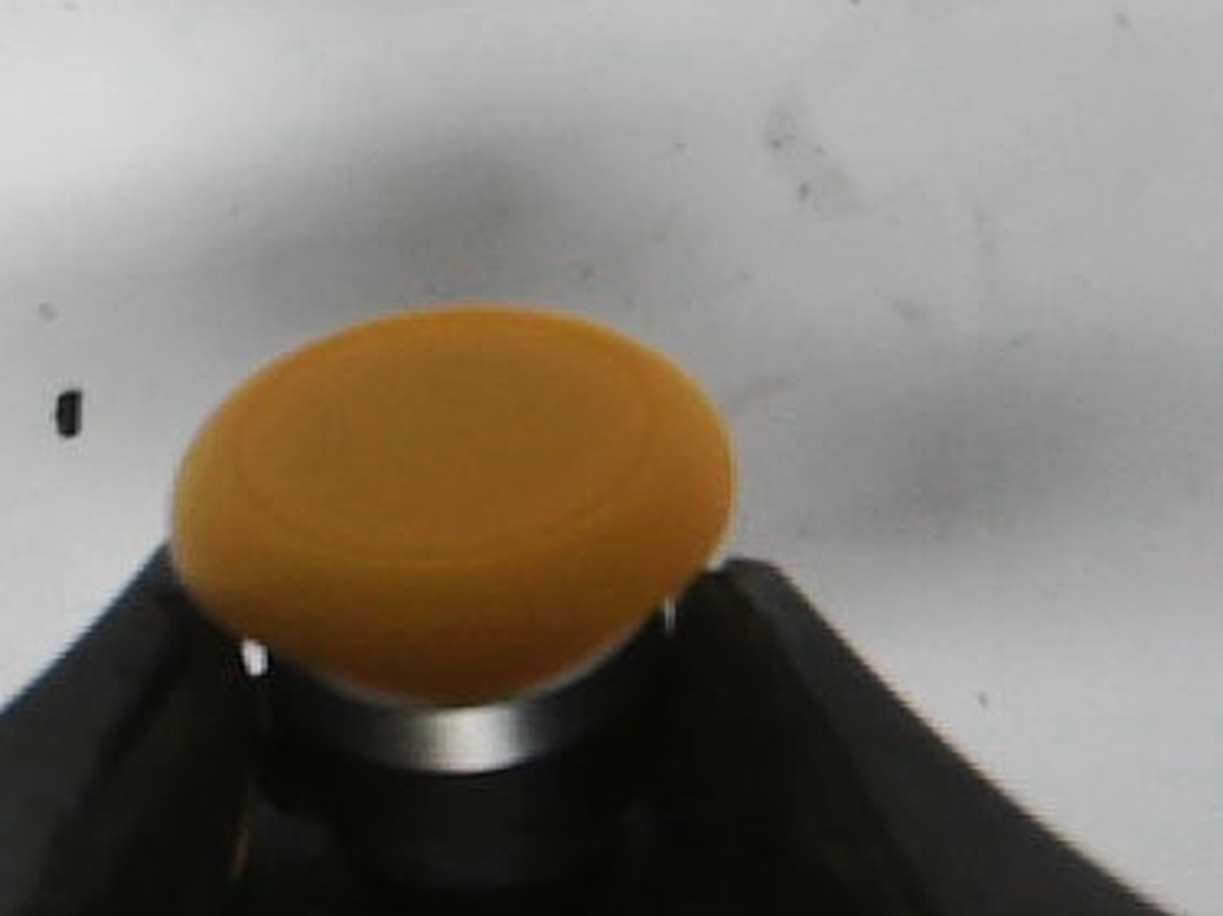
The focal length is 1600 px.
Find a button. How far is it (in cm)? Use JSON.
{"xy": [451, 500], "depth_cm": 10.2}
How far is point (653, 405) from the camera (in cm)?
10.9
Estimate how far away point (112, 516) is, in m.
0.198
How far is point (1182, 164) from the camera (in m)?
0.186
